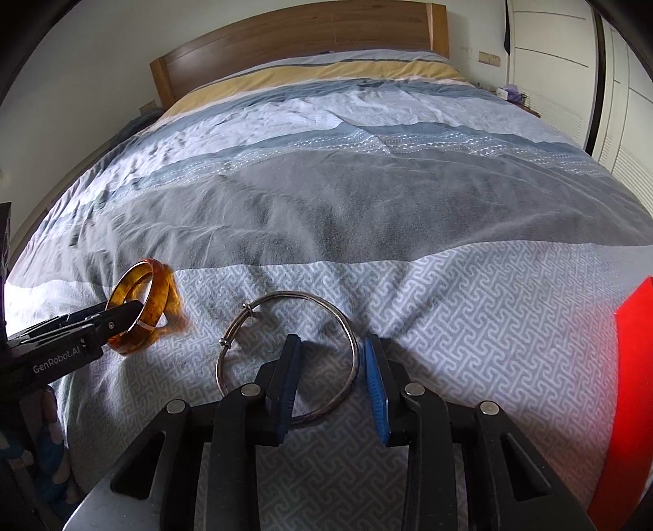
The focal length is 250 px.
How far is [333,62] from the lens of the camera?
0.825 metres

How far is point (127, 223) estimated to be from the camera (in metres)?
0.211

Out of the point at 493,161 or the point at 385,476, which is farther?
the point at 493,161

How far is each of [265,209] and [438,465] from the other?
17.8cm

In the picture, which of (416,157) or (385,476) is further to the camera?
(416,157)

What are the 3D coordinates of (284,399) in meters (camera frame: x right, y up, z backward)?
(-0.015, -0.039, -0.074)

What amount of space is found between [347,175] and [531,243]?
0.146m

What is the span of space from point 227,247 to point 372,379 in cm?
12.2

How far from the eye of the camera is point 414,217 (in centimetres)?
14.6

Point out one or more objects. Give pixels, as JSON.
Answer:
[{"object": "wooden headboard", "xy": [293, 45]}, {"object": "amber bangle", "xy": [158, 293]}, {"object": "red box", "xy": [629, 400]}, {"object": "thin silver bangle", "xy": [354, 348]}]

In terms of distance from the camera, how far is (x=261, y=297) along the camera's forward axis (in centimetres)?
12.3

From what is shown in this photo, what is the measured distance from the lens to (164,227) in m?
0.186

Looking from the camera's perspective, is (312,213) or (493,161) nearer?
(312,213)

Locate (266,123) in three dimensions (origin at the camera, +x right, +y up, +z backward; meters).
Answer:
(-0.121, 0.283, -0.386)

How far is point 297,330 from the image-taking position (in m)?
0.112

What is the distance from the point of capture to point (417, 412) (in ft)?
0.214

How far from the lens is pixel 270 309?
0.121 meters

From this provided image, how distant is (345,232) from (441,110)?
400mm
